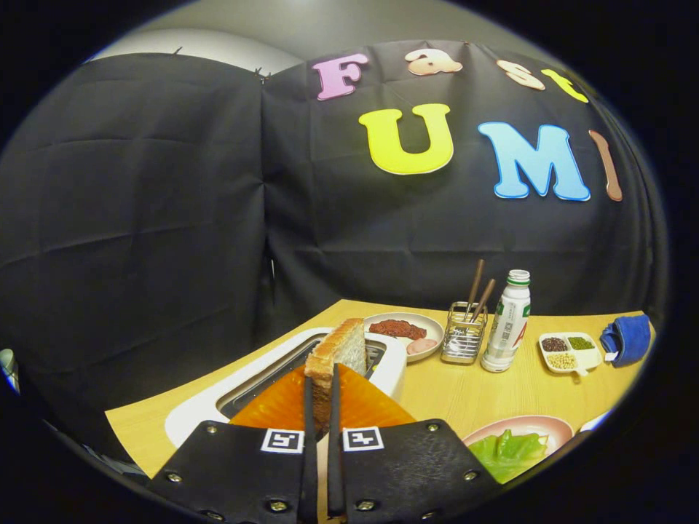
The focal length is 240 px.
(1) Work out how far the white toaster at (395, 364) is from the bottle at (507, 320). In cm, please.
Solution: Approximately 25.3 cm
(2) Order the white toaster at (395, 364) and the bottle at (507, 320) by distance to the camera: which is closest?
Solution: The white toaster
(3) I'd like the distance from the camera to point (333, 263). In cm, please.
Solution: Approximately 88.5 cm
(4) is point (199, 235) closer than 160 cm to the camera
Reply YES or NO.
Solution: YES
(5) depth check: point (413, 135) vs point (245, 131), which is farther
Solution: Point (245, 131)
(6) I'm checking: point (305, 162) further than 200 cm from the camera? Reply YES or NO.
Solution: NO
(7) ok so point (222, 436) and point (357, 305), which one is further away from the camera in this shot
Solution: Point (357, 305)
